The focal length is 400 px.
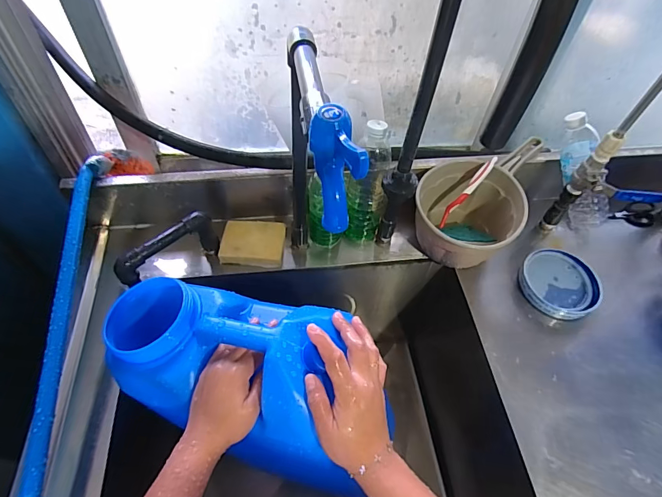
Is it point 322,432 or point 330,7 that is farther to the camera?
point 330,7

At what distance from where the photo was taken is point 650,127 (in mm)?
827

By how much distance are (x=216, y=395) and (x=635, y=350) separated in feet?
2.049

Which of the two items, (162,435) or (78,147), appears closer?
(162,435)

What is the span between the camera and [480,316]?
0.636 m

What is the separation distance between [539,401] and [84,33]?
83.9 cm

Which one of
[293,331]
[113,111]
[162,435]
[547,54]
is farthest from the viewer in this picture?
[113,111]

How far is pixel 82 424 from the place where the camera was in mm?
543

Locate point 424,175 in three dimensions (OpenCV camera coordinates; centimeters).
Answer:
(15.5, -12.2, 66.1)

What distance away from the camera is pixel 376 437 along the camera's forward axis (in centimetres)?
39.9

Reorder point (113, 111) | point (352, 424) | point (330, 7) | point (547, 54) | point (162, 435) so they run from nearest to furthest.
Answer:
1. point (547, 54)
2. point (352, 424)
3. point (162, 435)
4. point (330, 7)
5. point (113, 111)

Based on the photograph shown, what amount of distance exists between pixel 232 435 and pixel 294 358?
10.3 centimetres

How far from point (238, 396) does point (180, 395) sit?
107 mm

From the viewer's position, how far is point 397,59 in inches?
26.08

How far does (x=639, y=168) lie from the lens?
723 millimetres

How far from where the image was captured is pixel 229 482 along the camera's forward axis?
0.790 m

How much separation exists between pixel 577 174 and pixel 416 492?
1.772ft

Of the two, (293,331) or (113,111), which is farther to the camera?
(113,111)

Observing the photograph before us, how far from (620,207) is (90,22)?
3.103 ft

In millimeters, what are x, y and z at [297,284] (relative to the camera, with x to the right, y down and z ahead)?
(-79, 86, 952)

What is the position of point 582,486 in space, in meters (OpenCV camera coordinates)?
(0.316, 0.300, 0.499)

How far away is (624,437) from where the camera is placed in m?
0.543

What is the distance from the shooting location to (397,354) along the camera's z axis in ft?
3.166
